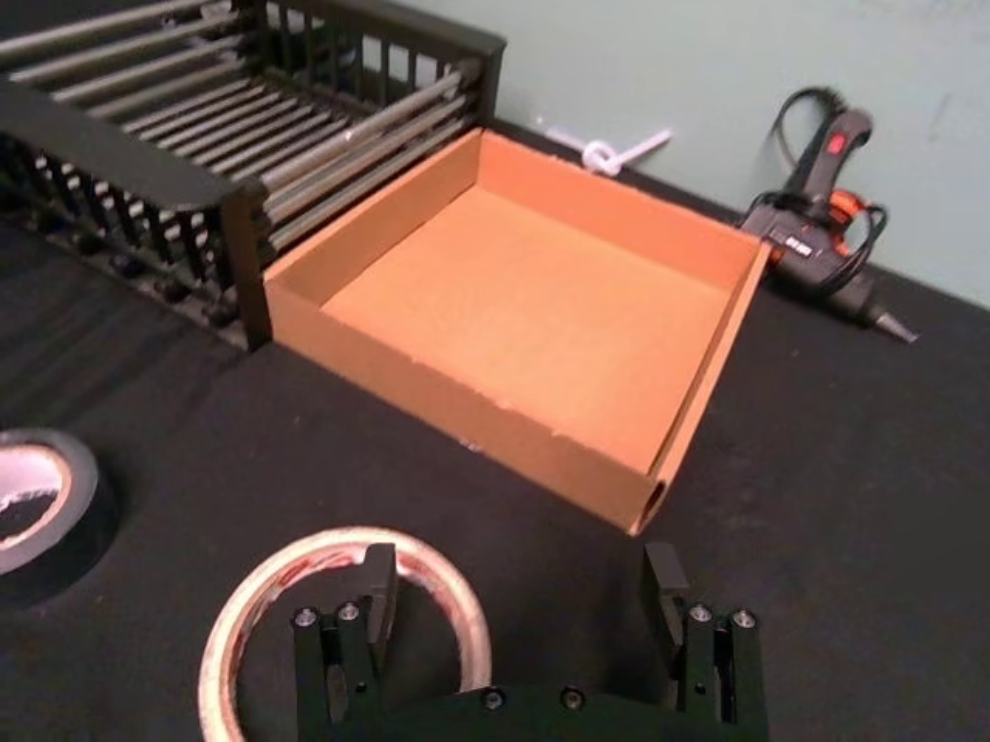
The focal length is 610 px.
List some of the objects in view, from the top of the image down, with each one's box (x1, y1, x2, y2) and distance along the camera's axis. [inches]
black rack: [0, 0, 504, 348]; 15.8 in
white plastic clip: [546, 127, 673, 176]; 18.3 in
orange cardboard box: [266, 130, 766, 533]; 13.3 in
black tape roll: [0, 428, 118, 608]; 7.9 in
masking tape roll: [198, 527, 492, 742]; 8.9 in

